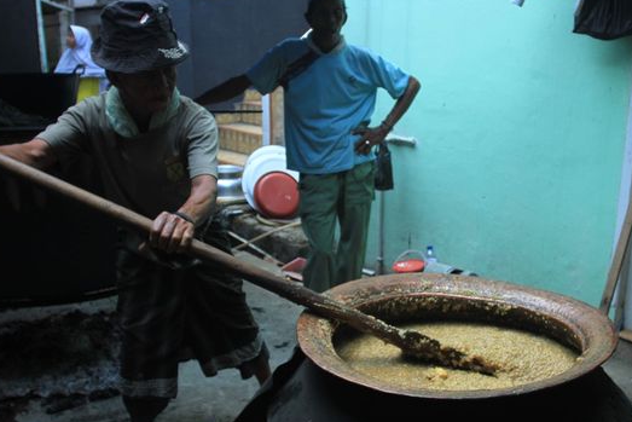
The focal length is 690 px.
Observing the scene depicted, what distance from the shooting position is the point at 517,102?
4.60 meters

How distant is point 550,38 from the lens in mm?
4358

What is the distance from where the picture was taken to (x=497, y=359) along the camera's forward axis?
6.93 ft

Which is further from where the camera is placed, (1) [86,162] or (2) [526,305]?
(1) [86,162]

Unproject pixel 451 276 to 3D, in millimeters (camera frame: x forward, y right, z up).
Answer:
(2491, 493, -237)

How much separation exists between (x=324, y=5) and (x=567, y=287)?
7.75 ft

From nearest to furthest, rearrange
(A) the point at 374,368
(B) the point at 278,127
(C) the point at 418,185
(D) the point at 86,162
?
(A) the point at 374,368 < (D) the point at 86,162 < (C) the point at 418,185 < (B) the point at 278,127

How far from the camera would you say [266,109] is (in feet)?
26.5

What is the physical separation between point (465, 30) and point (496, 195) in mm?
1173

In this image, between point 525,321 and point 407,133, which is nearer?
point 525,321

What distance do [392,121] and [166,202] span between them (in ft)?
6.53

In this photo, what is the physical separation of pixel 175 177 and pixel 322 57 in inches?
67.5

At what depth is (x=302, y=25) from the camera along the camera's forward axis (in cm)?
920

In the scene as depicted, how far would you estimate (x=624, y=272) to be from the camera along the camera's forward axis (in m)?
4.17

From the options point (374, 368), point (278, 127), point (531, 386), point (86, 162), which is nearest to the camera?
point (531, 386)

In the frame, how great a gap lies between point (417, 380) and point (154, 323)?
54.9 inches

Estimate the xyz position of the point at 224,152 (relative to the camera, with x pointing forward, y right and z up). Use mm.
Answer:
(9423, -1224, 774)

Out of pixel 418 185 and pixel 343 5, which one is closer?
pixel 343 5

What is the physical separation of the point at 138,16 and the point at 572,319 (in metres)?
1.91

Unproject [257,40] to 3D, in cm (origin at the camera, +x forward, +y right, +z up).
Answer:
(939, -76, 227)

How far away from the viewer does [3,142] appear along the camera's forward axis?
387cm

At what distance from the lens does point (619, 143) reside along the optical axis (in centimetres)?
407

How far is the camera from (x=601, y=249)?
4.23m
